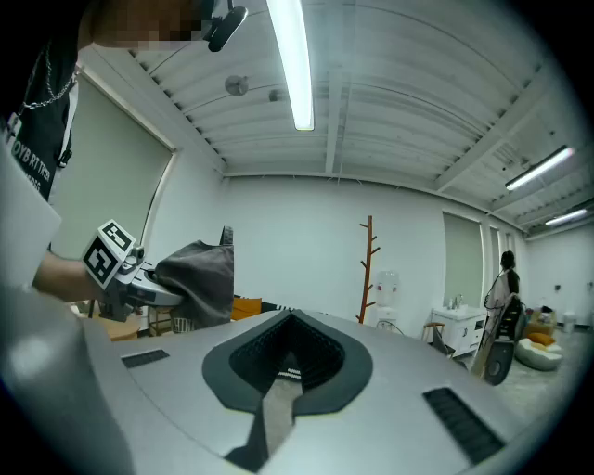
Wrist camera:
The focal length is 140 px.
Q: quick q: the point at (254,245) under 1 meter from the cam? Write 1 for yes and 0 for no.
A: 0
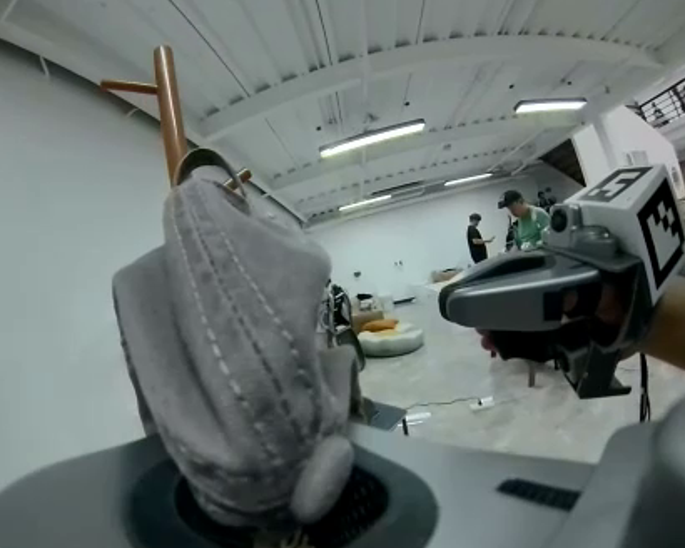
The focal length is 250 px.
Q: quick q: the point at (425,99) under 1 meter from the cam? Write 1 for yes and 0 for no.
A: 0
